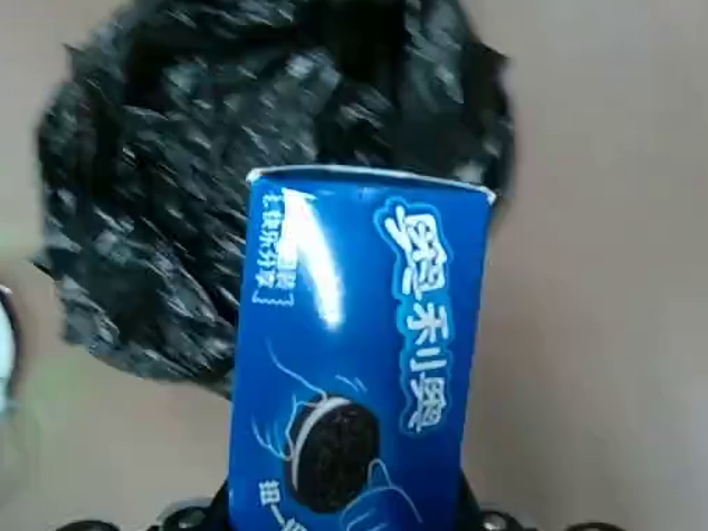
I want the depth gap: how far behind the spot at x=212, y=510 is the spot at x=245, y=24? Roughly is fine.
=> roughly 27 centimeters
For this image, is the camera closer to the blue snack packet at pixel x=354, y=400 or not, when compared with the spot at x=534, y=140? (Y/N)
=> Y
Would you say the spot at x=180, y=172 lies more than 60 centimeters from where the camera is? (Y/N)
=> N
Roughly how far is the blue snack packet at pixel x=354, y=400 from the spot at x=186, y=165 in the actual scene? Roughly is fine.
=> roughly 39 centimeters
How far off is the spot at x=180, y=172 from the spot at x=245, y=24? Roughly is fine.
=> roughly 13 centimeters
